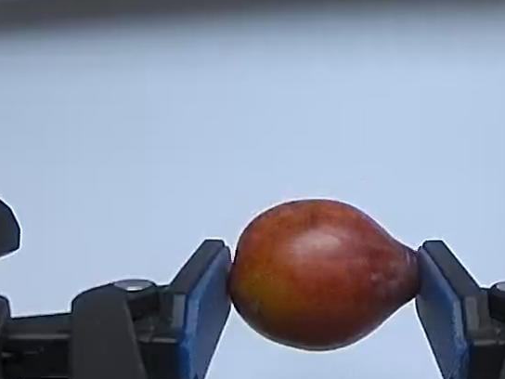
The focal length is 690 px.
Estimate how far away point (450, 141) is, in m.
0.24
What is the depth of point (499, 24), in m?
0.25
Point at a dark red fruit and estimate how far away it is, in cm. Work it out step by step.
Position in the image: (320, 275)
Opposite edges: (270, 338), (365, 215)
Apparent size = √((365 − 270)² + (338 − 215)²) = 155 px
Real size ≈ 2.9 cm
Distance = focal length × real size ÷ apparent size = 690 × 2.9 ÷ 155 = 12.9 cm
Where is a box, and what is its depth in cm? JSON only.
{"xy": [140, 91], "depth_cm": 27.5}
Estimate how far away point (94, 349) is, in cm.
7.4
